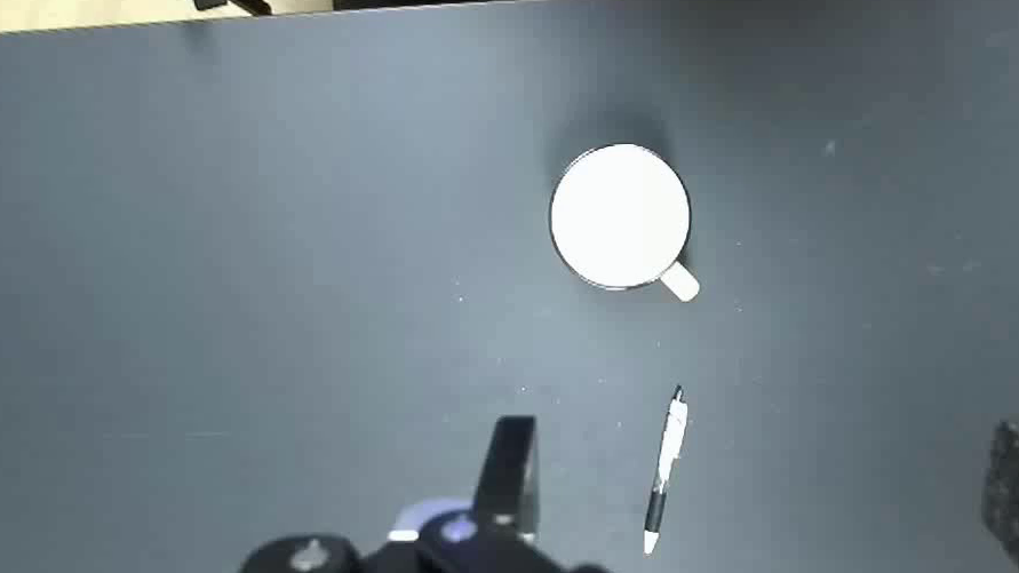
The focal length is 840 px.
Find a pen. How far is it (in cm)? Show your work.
Pixel: (675, 427)
Opposite edges: (647, 553), (682, 391)
Size in the image = sqrt((682 - 647)^2 + (553 - 391)^2) = 166 px
Actual size: about 14.0 cm
Depth = focal length * actual size / size in the image = 840 * 14.0 / 166 = 70.8 cm
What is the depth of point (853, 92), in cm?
63.6
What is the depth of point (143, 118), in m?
0.60
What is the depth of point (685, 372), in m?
0.67
